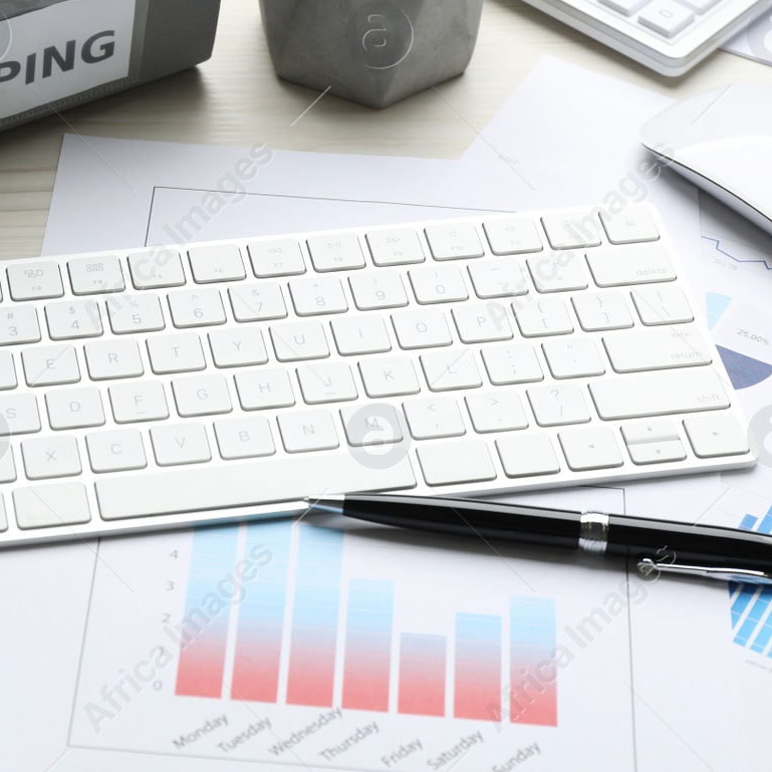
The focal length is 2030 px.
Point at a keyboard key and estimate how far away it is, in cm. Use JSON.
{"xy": [250, 485], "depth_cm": 58.3}
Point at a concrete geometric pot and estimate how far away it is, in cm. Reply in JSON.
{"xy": [368, 3], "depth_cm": 66.2}
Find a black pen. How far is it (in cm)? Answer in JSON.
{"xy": [592, 536], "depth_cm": 57.6}
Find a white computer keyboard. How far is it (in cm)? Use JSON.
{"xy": [248, 382], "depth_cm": 60.5}
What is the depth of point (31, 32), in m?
0.643
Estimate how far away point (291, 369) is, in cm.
60.9
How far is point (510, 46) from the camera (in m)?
0.719
